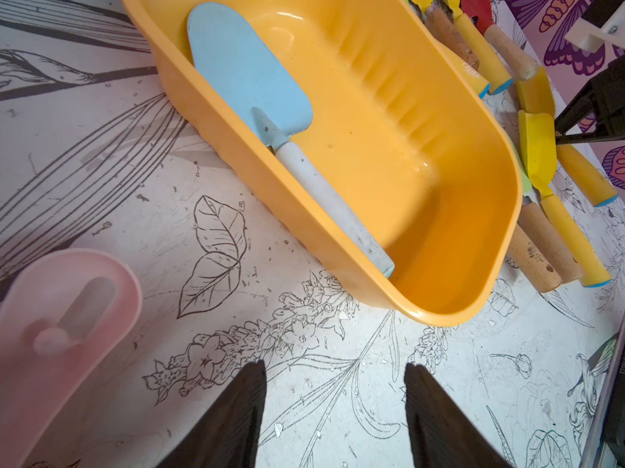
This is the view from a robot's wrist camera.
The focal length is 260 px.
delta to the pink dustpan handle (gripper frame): 10.6 cm to the left; 0.7 cm up; 0.1 cm back
